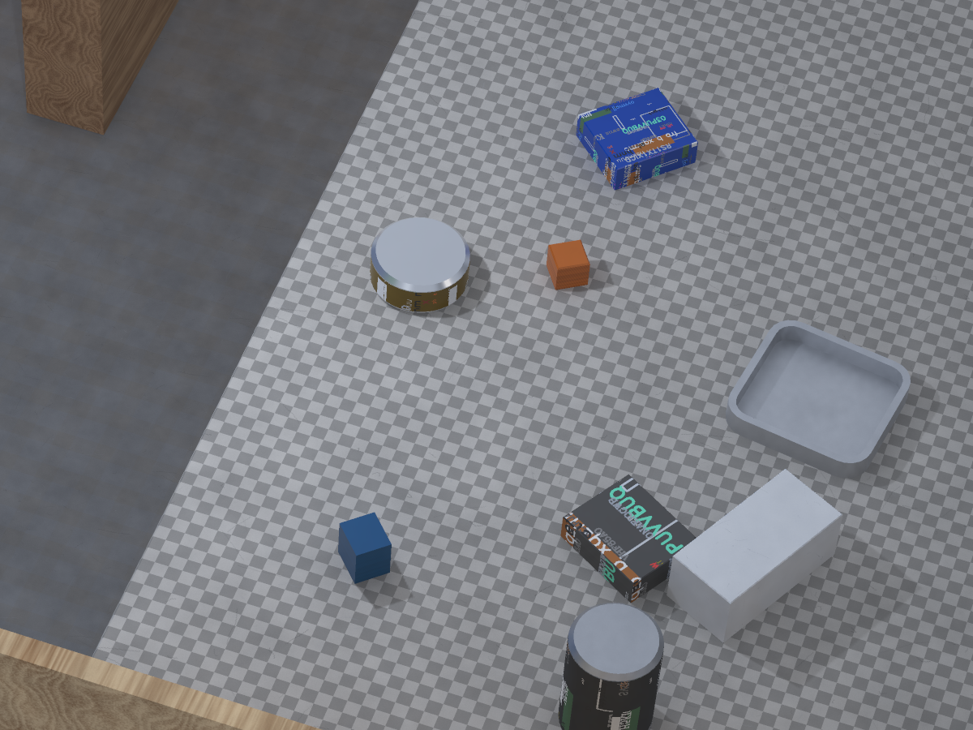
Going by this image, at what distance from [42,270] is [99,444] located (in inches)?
10.03

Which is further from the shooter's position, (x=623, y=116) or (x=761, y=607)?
(x=623, y=116)

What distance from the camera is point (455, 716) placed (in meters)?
3.014

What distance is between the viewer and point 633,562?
3.087m

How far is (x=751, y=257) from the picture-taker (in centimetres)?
333.9

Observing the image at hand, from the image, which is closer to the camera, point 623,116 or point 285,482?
point 285,482

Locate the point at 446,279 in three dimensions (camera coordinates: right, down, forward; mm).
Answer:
(-34, -73, 3256)

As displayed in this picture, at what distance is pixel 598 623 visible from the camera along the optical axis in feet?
9.658

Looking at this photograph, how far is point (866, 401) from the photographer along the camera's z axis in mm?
3239

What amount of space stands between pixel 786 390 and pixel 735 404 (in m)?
0.059

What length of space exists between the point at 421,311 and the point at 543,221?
0.511 feet

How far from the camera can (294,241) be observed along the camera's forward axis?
4.290 m

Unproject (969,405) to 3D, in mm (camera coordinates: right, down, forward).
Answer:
(409, 35, 3247)

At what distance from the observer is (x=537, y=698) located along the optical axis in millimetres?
3029

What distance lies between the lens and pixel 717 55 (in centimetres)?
349.4

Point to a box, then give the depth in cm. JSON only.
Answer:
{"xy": [754, 555], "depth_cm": 306.4}

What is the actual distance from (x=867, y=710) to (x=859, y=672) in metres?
0.036

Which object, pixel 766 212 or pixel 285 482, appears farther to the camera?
pixel 766 212
